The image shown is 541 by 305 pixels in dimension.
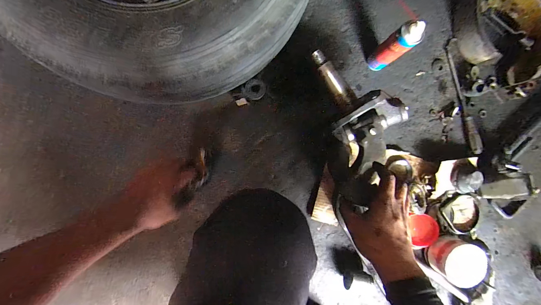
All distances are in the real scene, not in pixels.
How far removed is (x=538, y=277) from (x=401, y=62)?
745 mm

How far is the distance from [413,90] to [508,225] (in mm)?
477

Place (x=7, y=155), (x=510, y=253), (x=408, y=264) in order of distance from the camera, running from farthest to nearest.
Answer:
(x=510, y=253) → (x=7, y=155) → (x=408, y=264)

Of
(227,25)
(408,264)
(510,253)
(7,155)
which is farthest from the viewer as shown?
(510,253)

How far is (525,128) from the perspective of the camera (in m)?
0.635

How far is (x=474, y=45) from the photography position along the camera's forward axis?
2.046 feet

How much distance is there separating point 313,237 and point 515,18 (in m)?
0.784

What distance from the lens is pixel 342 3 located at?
26.16 inches

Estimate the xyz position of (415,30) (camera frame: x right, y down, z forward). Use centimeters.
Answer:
(29.7, -24.9, 48.9)

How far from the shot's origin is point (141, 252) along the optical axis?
632mm

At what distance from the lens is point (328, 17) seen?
66.3cm

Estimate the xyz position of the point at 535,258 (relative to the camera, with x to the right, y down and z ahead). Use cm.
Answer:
(78.6, 31.3, 70.9)

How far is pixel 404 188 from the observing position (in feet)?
1.365

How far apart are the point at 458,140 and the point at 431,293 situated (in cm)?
50.6

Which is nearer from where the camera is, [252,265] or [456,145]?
[252,265]

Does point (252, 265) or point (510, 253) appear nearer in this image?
point (252, 265)

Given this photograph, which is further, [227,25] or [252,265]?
[227,25]

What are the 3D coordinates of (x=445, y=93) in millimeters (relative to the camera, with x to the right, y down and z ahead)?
(487, -163, 663)

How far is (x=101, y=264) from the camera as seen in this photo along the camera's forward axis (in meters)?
0.608

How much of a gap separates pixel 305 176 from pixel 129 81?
1.511 ft

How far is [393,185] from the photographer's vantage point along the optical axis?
39.2cm

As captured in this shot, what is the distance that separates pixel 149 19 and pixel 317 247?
2.158 feet

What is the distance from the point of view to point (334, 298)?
2.198ft
